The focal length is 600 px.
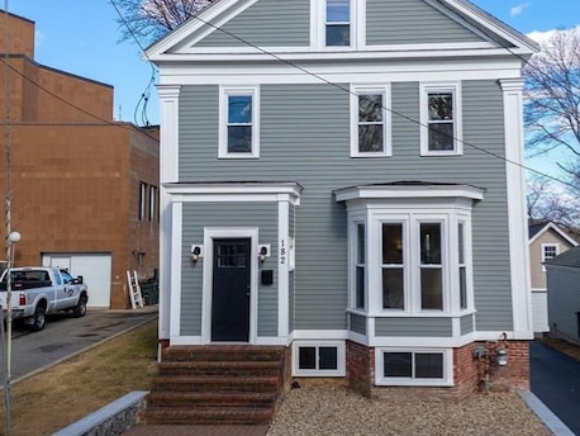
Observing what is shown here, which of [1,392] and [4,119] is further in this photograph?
[4,119]

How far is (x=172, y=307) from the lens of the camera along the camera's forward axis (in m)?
11.8

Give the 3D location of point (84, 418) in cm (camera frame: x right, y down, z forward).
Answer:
(-285, 279, 864)

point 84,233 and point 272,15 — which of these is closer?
point 272,15

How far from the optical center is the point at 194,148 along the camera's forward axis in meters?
13.0

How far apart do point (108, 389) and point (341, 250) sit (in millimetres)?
5139

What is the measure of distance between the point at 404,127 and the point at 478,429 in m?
6.18

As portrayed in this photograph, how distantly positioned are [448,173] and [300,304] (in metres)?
4.14

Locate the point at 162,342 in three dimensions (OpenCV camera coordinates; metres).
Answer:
(-2.53, 2.48, 12.24)

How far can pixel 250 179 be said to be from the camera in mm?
12758

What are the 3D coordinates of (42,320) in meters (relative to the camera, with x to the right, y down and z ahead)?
(-7.19, 2.96, 18.07)

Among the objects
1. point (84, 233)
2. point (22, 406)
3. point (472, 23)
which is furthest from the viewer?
point (84, 233)

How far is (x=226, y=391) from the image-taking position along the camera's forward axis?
10363mm

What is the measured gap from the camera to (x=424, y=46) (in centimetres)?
1249

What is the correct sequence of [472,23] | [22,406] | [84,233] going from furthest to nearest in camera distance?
[84,233]
[472,23]
[22,406]

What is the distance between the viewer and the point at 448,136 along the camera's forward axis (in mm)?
12456

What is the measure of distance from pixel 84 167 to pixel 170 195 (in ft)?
43.4

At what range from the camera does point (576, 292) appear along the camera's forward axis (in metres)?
21.8

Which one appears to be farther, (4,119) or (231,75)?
(4,119)

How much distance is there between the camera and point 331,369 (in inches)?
484

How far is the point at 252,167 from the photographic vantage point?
1282cm

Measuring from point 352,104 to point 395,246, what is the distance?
3221mm

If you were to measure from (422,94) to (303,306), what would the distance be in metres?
5.13
